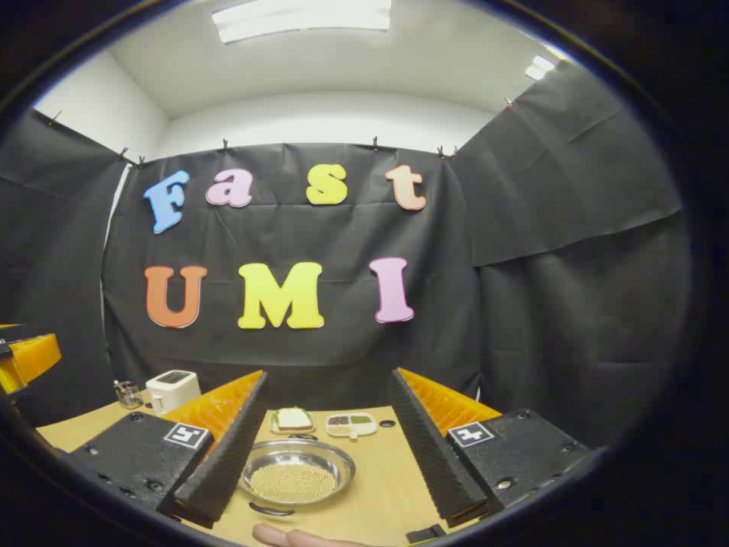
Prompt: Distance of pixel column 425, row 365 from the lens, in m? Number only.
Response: 0.99

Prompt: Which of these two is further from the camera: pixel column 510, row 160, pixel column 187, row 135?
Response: pixel column 187, row 135

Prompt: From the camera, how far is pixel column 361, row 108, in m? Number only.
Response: 1.71

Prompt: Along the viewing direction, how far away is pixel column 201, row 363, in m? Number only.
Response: 0.79

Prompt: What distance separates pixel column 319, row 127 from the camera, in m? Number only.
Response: 1.54

